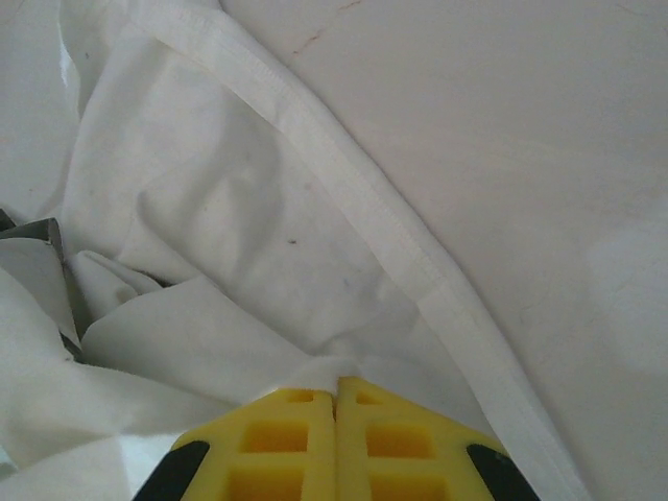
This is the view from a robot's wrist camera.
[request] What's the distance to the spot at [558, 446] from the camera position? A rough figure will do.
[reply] 17cm
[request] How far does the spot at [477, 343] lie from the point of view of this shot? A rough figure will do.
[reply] 18cm
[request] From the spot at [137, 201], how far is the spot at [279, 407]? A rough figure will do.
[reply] 15cm
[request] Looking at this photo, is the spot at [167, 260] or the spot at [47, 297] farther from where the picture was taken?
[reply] the spot at [167, 260]
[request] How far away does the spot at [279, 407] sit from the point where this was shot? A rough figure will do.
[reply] 7cm
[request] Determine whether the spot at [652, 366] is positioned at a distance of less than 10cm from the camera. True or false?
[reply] false
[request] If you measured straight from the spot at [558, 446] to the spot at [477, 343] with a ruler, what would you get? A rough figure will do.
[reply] 5cm
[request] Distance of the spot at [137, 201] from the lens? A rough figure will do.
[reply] 19cm
